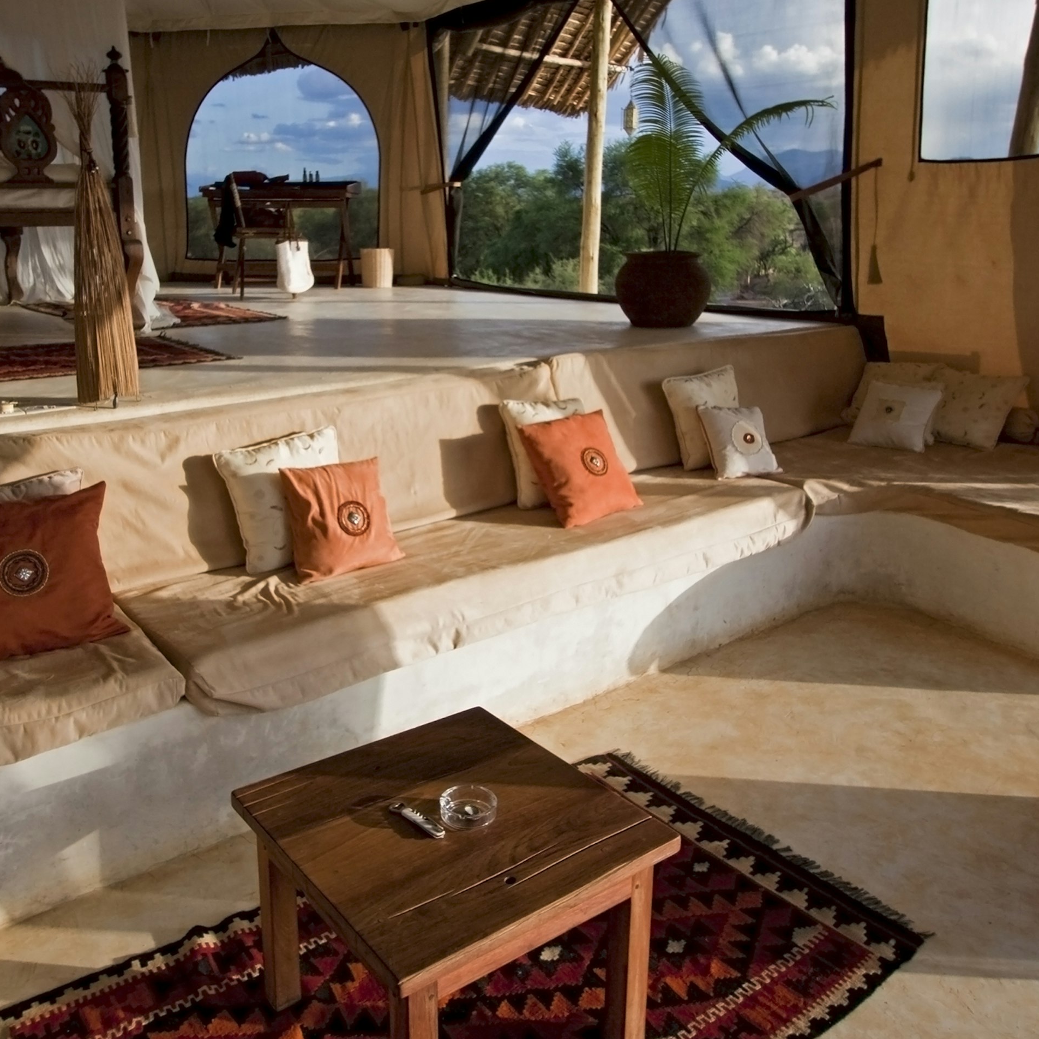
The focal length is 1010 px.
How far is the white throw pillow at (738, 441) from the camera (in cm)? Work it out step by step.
Opposite edges: (728, 406), (747, 476)
True size ≈ 27.9 cm
Size in the image = √((747 - 728)² + (476 - 406)²) = 73 px
Depth = focal length · true size / size in the image = 1010 · 27.9 / 73 = 386.0 cm
